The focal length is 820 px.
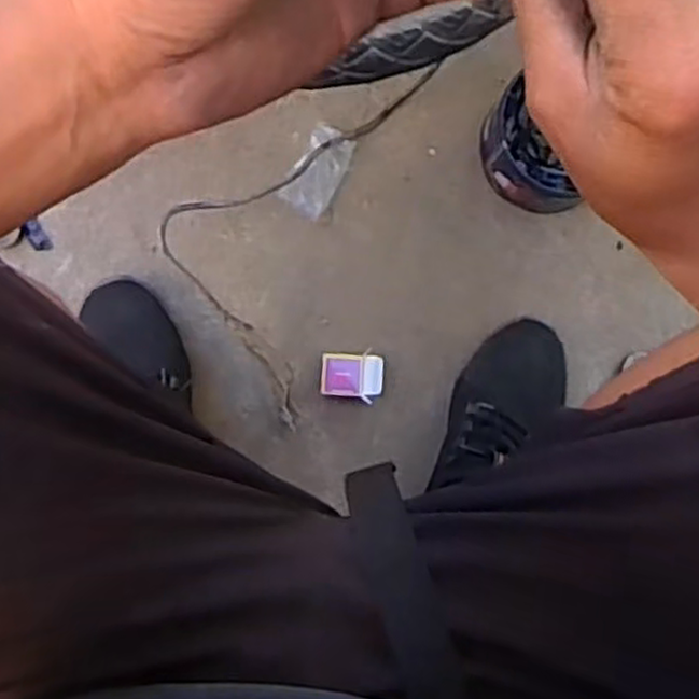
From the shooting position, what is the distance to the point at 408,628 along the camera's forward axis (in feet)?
1.410

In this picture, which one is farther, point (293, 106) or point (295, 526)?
point (293, 106)

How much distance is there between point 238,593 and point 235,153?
0.467 metres

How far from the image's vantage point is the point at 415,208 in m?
0.781

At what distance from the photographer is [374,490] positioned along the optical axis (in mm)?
488

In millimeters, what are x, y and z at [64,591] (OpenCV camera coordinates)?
(-139, 118, 396)

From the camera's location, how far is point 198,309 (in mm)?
778

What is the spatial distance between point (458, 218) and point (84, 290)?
1.163 ft

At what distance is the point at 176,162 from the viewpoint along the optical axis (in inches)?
30.02

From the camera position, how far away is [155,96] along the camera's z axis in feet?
0.808

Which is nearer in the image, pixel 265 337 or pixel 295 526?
pixel 295 526

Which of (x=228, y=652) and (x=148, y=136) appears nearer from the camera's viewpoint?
(x=148, y=136)

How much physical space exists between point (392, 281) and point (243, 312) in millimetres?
144

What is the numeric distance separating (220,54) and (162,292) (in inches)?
21.53

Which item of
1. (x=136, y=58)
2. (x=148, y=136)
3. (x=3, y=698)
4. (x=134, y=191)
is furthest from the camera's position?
(x=134, y=191)

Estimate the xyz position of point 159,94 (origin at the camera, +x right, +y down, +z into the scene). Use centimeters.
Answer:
(-5.6, -7.6, 24.6)

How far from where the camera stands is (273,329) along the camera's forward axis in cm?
77.3

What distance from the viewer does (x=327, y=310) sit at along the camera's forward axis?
0.780 meters

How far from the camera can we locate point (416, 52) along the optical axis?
0.474 meters

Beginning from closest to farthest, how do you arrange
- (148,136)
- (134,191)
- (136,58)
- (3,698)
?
(136,58) < (148,136) < (3,698) < (134,191)

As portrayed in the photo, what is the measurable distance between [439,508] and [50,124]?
302mm

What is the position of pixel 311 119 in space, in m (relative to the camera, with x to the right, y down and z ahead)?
(-0.035, -0.217, 0.777)

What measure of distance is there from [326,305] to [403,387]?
107mm
